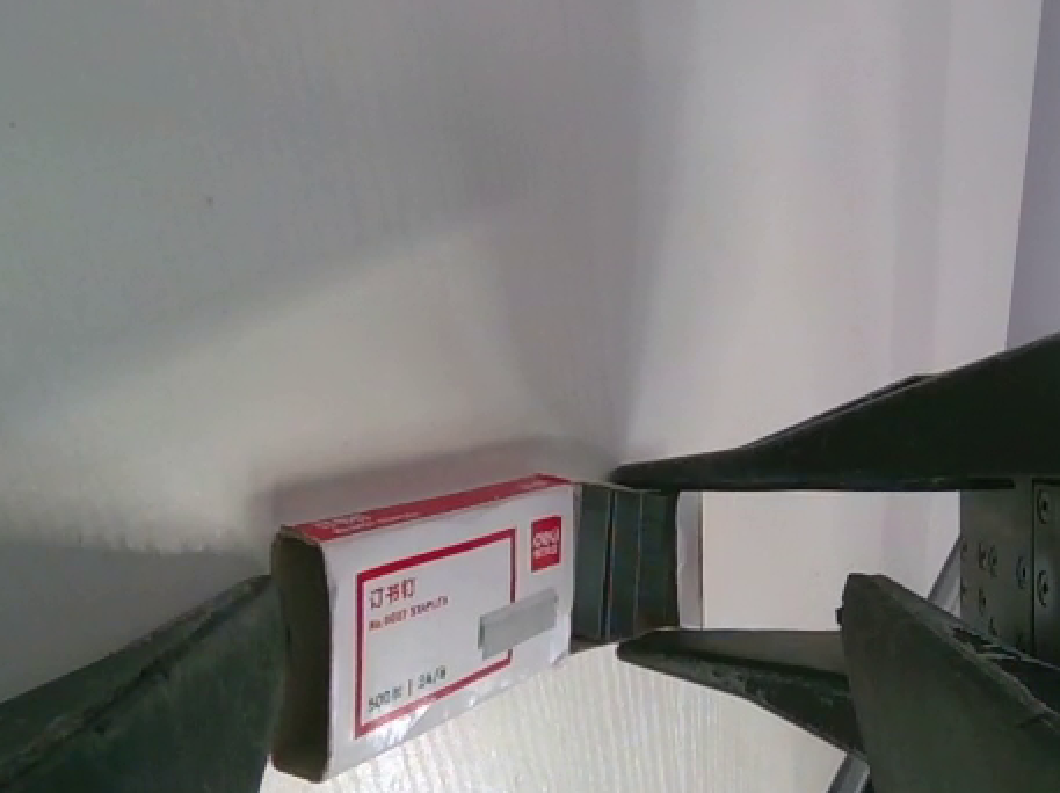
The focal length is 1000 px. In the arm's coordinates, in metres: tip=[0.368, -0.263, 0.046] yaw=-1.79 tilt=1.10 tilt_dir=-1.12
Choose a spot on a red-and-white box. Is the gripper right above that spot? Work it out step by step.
Red-and-white box: at (425, 587)
Where the gripper would land: (412, 560)
Offset right in the image ≈ 0.002 m
Offset up in the image ≈ -0.006 m
Image right, in the arm's axes = (cos(yaw), sin(yaw)) = (cos(-1.79), sin(-1.79)) = (-0.217, -0.976)
Image up, in the arm's axes = (-sin(yaw), cos(yaw)) = (0.976, -0.217)
Move = offset right · image right + offset up · image up = 0.002 · (-0.217, -0.976) + (-0.006) · (0.976, -0.217) = (-0.006, -0.001) m
New position = tip + move = (0.368, -0.263) + (-0.006, -0.001) = (0.362, -0.264) m
Length of the move = √((-0.006)² + (-0.001)²) = 0.006 m
Lined up (within 0.02 m)? 0.006 < 0.02, so yes
